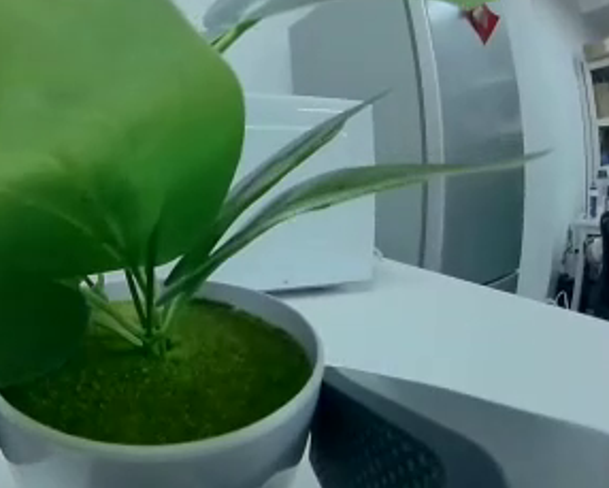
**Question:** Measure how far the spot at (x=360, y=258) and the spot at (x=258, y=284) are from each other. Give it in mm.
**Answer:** 145

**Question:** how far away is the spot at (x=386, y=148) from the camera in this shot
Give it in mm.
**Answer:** 766

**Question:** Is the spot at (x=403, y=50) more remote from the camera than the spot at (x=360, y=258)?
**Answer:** yes

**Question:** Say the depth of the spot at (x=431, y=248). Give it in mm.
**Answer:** 703

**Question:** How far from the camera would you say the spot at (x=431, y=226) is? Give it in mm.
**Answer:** 698

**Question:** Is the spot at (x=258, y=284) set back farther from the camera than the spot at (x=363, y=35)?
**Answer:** no

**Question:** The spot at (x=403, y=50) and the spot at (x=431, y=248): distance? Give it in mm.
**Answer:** 417

